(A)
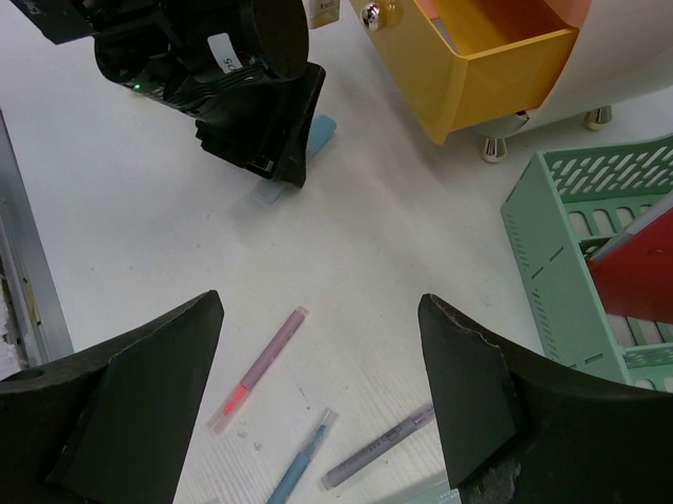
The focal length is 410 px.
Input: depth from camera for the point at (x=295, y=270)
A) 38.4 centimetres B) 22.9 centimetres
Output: A)
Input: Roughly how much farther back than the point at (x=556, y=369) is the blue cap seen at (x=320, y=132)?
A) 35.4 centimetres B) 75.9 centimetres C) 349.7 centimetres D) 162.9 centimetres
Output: A)
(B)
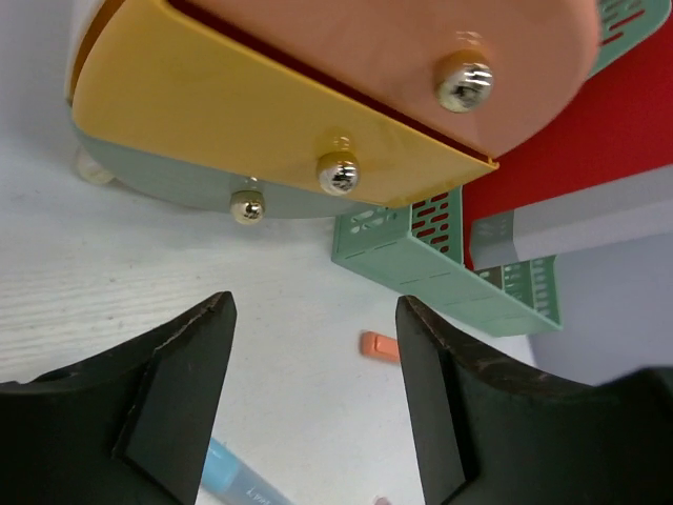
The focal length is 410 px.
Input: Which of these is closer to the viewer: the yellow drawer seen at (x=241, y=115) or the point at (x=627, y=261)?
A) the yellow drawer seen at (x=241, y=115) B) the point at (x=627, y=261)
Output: A)
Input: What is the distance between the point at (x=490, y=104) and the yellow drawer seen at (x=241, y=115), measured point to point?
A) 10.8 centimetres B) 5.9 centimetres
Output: A)
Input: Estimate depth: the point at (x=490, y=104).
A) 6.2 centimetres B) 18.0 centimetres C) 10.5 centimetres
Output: B)
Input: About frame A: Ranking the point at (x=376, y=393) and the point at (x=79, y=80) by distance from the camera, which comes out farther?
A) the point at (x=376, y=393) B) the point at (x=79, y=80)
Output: B)
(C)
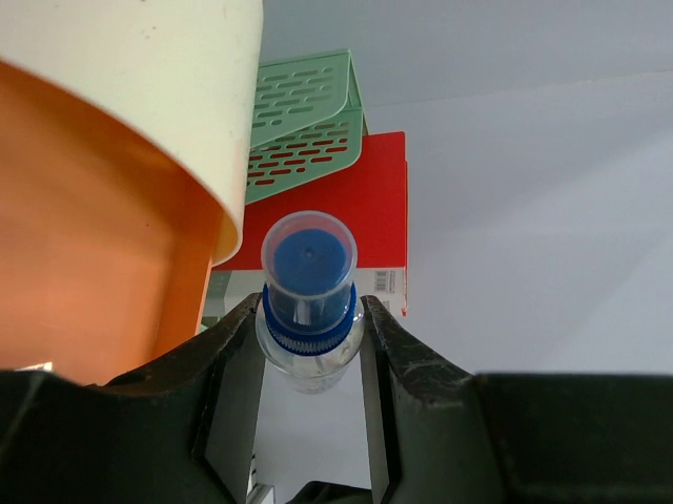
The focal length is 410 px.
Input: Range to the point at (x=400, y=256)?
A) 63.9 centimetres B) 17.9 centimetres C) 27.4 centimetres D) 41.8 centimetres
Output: D)
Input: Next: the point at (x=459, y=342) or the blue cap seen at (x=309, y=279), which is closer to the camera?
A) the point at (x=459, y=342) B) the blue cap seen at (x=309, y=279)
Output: B)
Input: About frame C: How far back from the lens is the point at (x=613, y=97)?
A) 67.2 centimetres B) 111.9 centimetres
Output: A)
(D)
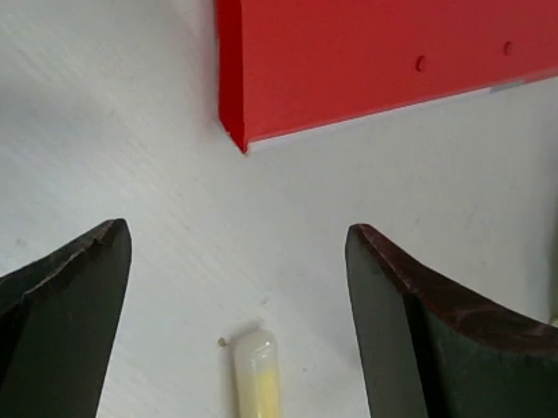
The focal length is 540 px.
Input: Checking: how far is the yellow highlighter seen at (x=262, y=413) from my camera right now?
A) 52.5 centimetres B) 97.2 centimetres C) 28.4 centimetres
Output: C)
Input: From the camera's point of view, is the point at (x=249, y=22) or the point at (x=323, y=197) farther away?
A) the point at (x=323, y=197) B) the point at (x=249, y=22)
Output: A)
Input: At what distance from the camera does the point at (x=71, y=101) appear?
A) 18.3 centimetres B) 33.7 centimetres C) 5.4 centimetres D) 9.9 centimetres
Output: A)
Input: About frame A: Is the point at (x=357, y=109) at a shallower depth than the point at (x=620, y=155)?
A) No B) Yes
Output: A)
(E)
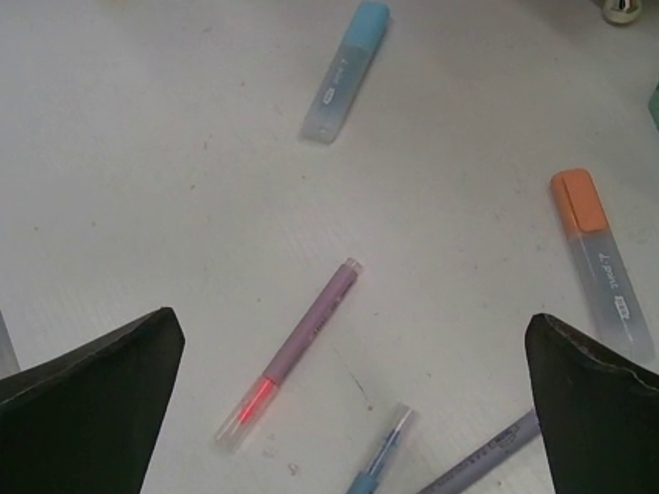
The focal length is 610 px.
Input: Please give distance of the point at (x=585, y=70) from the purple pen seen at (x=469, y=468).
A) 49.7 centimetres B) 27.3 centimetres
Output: B)
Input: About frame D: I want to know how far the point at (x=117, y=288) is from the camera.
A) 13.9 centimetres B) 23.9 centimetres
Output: A)
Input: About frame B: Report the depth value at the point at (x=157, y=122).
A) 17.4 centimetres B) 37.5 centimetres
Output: A)
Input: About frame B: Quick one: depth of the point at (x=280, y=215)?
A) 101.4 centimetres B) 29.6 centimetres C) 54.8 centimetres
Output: B)
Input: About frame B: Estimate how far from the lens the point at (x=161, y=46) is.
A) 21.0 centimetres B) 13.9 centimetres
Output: B)
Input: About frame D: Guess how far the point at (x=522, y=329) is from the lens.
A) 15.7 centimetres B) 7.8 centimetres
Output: B)
